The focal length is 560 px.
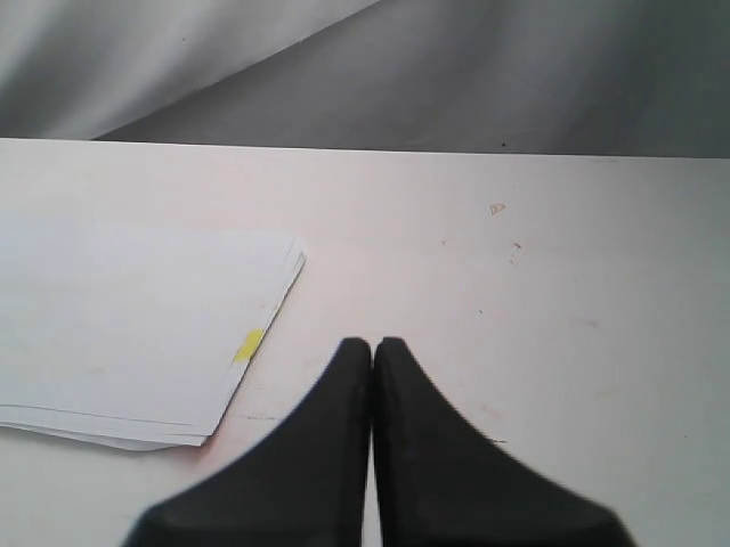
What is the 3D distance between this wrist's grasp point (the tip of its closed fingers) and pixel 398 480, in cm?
5.4

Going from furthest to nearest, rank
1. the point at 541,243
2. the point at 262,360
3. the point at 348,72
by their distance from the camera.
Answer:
1. the point at 348,72
2. the point at 541,243
3. the point at 262,360

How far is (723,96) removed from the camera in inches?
32.51

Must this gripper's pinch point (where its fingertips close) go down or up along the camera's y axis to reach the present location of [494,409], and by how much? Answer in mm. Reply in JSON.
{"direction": "down", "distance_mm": 61}

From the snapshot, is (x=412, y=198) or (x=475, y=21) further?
(x=475, y=21)

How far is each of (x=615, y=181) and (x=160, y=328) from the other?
46.5 cm

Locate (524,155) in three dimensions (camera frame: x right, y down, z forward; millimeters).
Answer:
(184, -110, 650)

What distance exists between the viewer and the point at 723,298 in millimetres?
423

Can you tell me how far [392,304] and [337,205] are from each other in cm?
16.7

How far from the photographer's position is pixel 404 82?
892 mm

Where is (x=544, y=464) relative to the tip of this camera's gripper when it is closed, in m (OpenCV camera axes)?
(0.096, 0.081, 0.185)

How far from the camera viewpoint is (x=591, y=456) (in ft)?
1.014

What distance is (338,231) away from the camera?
1.694 feet

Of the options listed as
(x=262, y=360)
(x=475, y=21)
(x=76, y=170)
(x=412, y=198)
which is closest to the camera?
(x=262, y=360)

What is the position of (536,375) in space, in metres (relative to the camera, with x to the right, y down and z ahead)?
(0.110, 0.079, 0.360)

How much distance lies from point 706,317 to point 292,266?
1.019 feet

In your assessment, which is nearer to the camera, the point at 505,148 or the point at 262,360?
the point at 262,360

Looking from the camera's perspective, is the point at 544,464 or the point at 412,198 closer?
the point at 544,464

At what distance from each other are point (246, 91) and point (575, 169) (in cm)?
54.9

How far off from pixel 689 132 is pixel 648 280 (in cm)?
54.4

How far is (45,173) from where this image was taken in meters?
0.633

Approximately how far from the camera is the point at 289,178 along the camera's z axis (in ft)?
2.012

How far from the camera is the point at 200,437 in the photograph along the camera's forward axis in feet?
1.054

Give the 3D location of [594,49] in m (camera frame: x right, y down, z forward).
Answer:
(0.337, -0.295, 0.829)

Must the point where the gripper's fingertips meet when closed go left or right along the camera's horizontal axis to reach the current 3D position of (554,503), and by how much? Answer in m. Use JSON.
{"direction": "right", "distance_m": 0.018}

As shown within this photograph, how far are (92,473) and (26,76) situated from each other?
84.2cm

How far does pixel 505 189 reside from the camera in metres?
0.579
